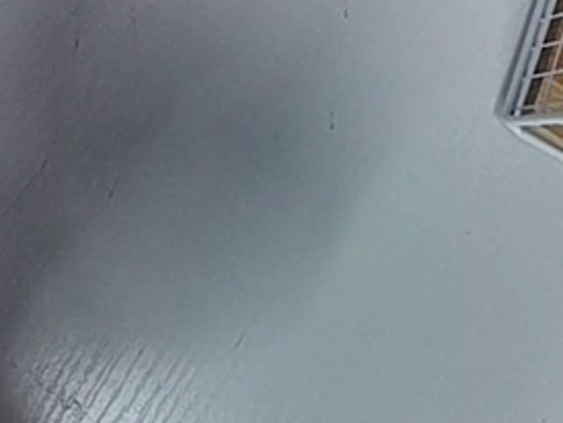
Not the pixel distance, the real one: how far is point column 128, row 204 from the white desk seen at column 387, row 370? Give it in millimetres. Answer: 106
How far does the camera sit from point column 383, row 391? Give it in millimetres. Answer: 240
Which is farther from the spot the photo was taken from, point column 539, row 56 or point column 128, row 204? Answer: point column 539, row 56
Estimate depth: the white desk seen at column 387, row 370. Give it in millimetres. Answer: 240
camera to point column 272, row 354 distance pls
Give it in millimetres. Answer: 228
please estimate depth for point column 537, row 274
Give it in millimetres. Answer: 257
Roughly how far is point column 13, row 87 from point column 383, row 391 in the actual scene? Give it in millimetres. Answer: 160
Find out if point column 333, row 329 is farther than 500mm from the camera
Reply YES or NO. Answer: NO
